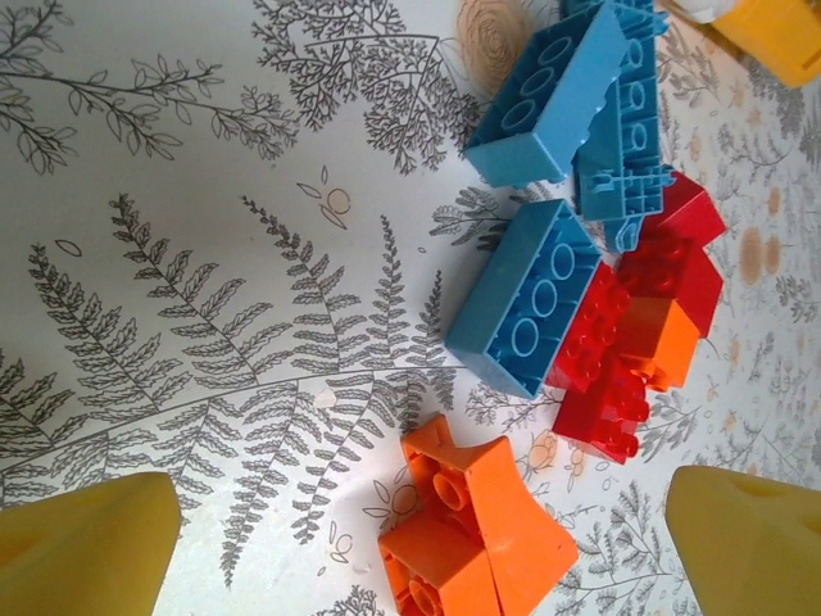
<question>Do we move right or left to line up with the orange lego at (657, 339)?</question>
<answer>right</answer>
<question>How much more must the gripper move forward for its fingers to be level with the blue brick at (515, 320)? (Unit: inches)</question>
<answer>around 3.1 inches</answer>
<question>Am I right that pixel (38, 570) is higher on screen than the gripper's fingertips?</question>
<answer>no</answer>
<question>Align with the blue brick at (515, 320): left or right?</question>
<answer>right</answer>
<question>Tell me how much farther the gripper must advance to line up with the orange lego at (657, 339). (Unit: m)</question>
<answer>around 0.110 metres</answer>
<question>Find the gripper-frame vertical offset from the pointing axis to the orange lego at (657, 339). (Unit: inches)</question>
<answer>down 1.1 inches</answer>
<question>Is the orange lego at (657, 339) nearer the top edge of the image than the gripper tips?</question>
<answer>yes</answer>
